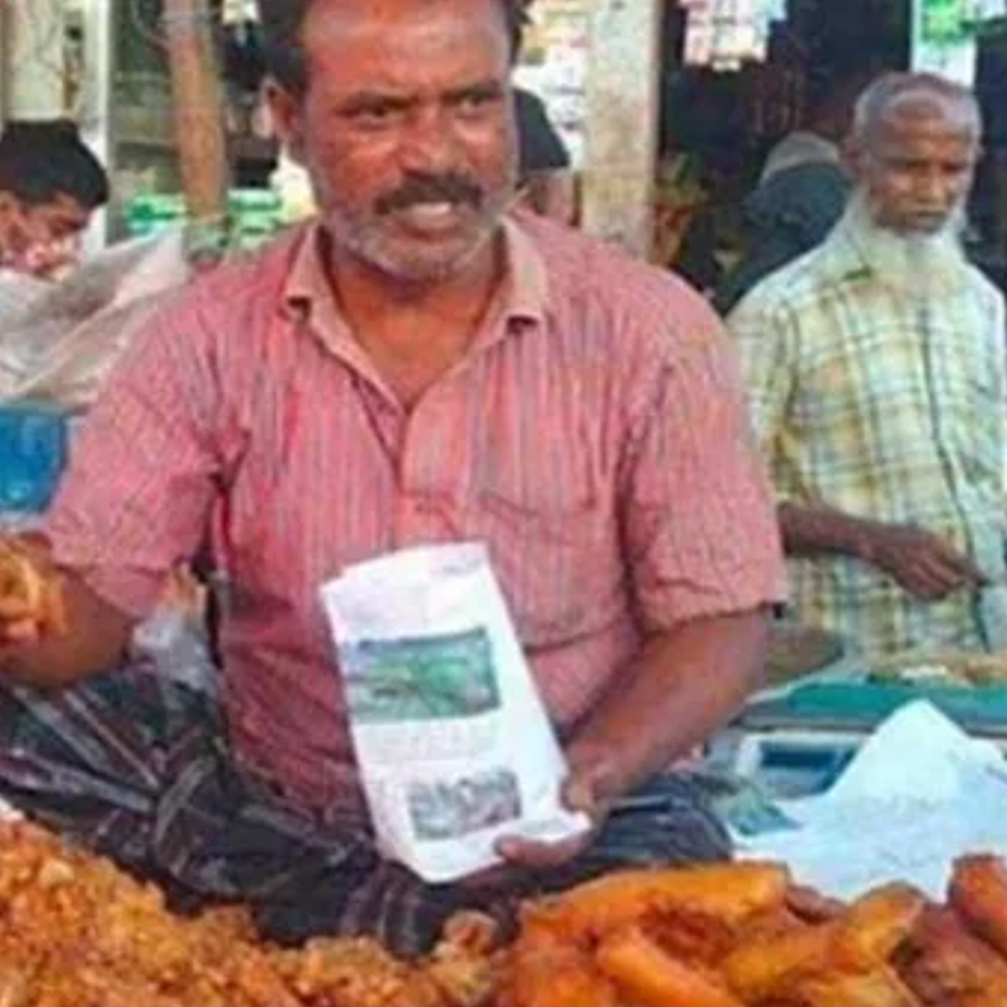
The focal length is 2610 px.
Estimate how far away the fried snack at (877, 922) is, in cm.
165.8
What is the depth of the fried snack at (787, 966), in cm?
160.2
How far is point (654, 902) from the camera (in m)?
1.664
